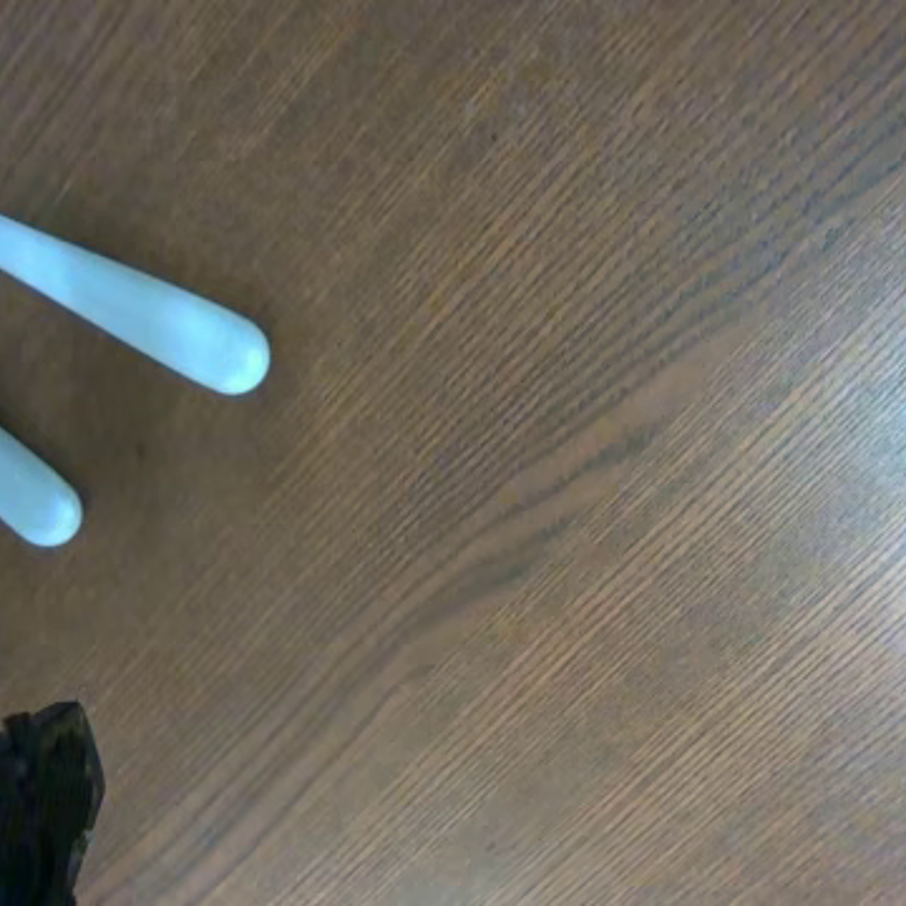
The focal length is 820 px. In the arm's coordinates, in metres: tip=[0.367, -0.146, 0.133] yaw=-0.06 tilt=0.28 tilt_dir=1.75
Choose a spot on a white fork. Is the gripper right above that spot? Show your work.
White fork: pixel (187, 330)
Spot straight below the gripper: (527, 496)
Gap right in the image ≈ -0.095 m
Gap up in the image ≈ 0.046 m
Image right, in the arm's axes = (cos(yaw), sin(yaw)) = (cos(-0.06), sin(-0.06)) = (0.998, -0.060)
Image up, in the arm's axes = (-sin(yaw), cos(yaw)) = (0.060, 0.998)
Move = gap right * image right + gap up * image up = -0.095 * (0.998, -0.060) + 0.046 * (0.060, 0.998) = (-0.092, 0.052) m
Goal = tip + move = (0.367, -0.146) + (-0.092, 0.052) = (0.275, -0.094) m
Distance to move = sqrt((-0.092)^2 + 0.052^2) = 0.106 m
Lined up (within 0.02 m)? 0.106 >= 0.02, so no
